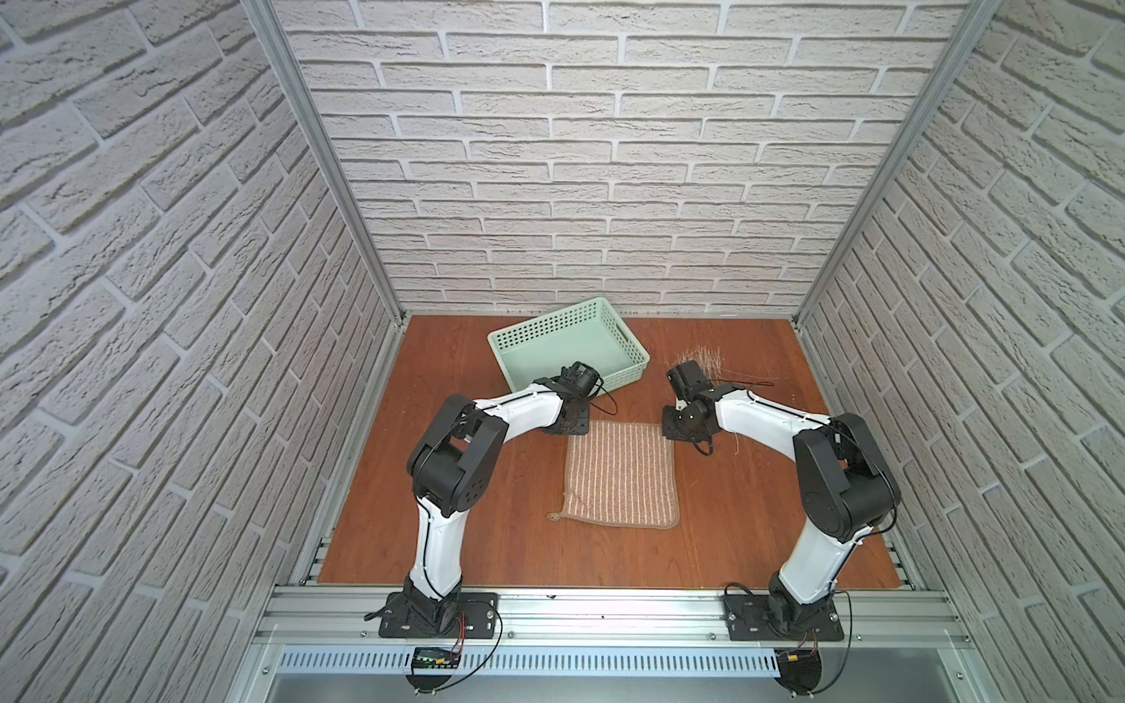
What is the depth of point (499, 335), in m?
1.095
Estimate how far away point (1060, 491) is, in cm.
59.1
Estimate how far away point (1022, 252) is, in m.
0.639
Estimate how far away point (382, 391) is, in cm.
108.2
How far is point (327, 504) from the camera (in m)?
0.933
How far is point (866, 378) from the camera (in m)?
0.995
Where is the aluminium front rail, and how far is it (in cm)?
(625, 644), 74.2 cm
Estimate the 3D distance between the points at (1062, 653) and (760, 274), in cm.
87.6
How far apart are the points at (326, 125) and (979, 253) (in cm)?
123.2
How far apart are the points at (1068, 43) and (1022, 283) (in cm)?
32.7
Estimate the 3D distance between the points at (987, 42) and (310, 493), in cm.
149.5
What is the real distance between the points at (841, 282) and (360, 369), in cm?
125.8
